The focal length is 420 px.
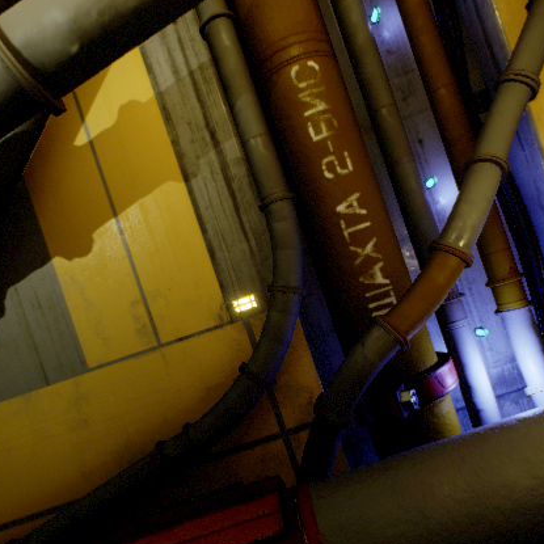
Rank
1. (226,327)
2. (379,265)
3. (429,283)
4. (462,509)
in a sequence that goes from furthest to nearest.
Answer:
(226,327)
(379,265)
(429,283)
(462,509)

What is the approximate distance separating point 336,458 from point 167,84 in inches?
139

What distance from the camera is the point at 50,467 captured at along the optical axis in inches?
139

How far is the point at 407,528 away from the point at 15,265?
3.65 m

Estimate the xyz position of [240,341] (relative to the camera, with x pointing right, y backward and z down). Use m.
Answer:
(-0.27, -3.59, 0.62)

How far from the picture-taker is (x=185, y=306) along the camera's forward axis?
11.9 feet

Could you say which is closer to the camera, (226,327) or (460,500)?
(460,500)

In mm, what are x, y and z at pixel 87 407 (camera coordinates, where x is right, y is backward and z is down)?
(-1612, -3576, 1190)

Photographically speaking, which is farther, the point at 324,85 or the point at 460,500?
the point at 324,85

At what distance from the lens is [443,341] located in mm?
3995

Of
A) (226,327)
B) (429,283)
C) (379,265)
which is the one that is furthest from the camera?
(226,327)

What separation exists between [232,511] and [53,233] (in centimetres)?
274

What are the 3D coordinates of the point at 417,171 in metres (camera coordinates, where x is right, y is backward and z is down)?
(1.27, -3.75, -0.86)

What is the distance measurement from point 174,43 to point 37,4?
4.63 feet

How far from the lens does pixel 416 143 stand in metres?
4.16

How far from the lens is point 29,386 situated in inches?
142

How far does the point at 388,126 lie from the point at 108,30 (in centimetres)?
228

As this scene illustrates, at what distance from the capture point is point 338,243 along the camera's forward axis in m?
3.41

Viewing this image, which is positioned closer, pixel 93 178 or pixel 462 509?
pixel 462 509

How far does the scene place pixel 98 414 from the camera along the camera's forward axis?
11.7ft

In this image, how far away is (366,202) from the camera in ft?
11.2

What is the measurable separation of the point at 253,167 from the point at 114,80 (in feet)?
4.86

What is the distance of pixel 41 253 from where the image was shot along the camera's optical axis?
3.69 metres
